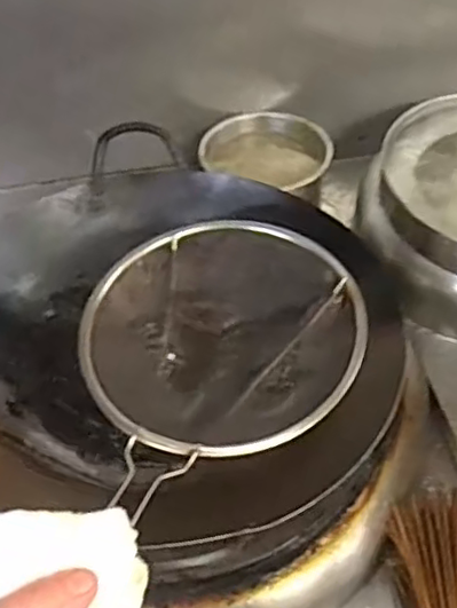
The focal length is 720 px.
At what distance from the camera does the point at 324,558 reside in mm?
656

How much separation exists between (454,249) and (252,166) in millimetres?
307

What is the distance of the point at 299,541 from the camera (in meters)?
0.639

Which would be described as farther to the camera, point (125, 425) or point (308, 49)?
point (308, 49)

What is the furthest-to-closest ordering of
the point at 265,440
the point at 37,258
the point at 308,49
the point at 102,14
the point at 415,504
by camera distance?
the point at 308,49
the point at 102,14
the point at 37,258
the point at 415,504
the point at 265,440

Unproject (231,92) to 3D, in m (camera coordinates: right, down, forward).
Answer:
(0.007, -0.292, 1.019)

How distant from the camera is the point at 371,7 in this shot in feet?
3.177

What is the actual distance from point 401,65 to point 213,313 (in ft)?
1.843

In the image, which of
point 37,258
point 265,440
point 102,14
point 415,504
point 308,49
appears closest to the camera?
point 265,440

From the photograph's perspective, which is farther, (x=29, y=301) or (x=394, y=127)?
(x=394, y=127)

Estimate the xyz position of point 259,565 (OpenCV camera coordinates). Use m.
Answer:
(0.028, 0.232, 0.633)

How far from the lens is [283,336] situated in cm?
65.2

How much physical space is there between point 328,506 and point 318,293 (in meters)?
0.196

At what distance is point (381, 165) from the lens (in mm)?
929

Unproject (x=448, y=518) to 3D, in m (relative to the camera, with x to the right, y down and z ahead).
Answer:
(0.210, 0.205, 0.664)

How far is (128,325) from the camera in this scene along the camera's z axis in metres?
0.654

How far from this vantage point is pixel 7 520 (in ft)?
1.239

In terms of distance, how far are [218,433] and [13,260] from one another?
30.6cm

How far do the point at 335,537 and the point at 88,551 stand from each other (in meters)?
0.335

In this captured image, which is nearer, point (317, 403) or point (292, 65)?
point (317, 403)

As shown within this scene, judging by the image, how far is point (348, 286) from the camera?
65.2 cm

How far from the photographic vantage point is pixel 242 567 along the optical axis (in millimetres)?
631

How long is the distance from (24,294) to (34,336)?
4.3cm
